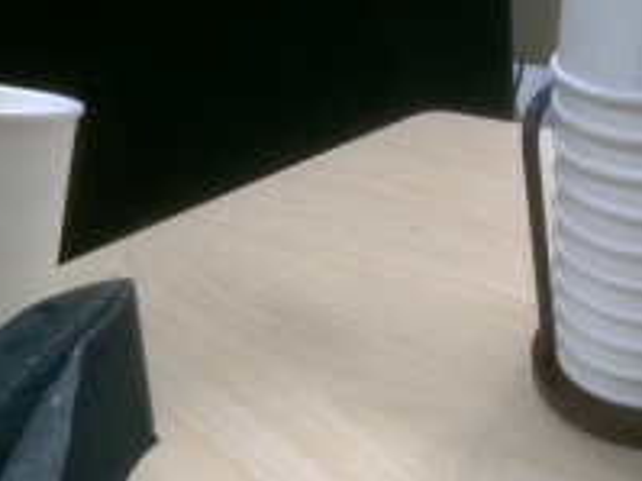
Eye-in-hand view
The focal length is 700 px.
the surface at column 585, row 392 z distance from camera: 27.5 centimetres
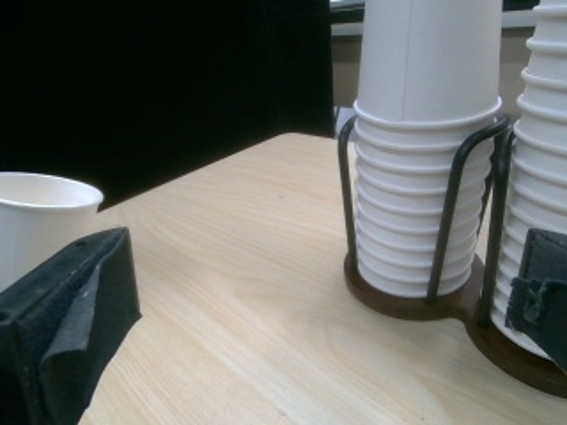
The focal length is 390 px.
the surface at column 323, row 323 z distance from camera: 28.0 centimetres
